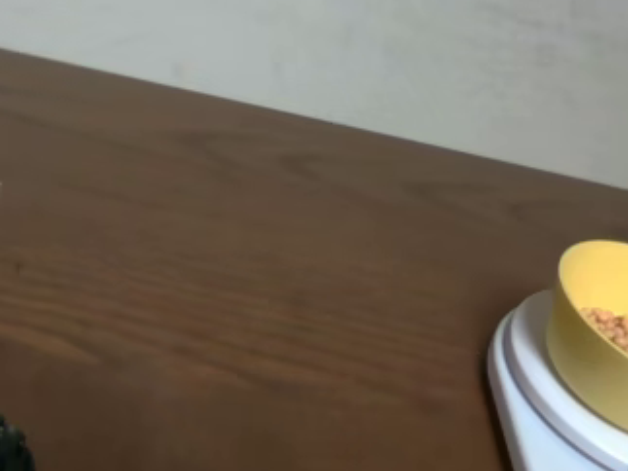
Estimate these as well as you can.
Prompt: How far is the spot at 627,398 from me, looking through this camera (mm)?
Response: 284 mm

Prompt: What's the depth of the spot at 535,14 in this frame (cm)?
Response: 56.7 cm

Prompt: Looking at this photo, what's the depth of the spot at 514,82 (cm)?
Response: 60.3 cm

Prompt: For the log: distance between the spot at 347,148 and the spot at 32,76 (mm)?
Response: 278 mm

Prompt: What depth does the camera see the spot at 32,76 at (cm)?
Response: 54.1 cm

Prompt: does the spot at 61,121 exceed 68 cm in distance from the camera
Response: no

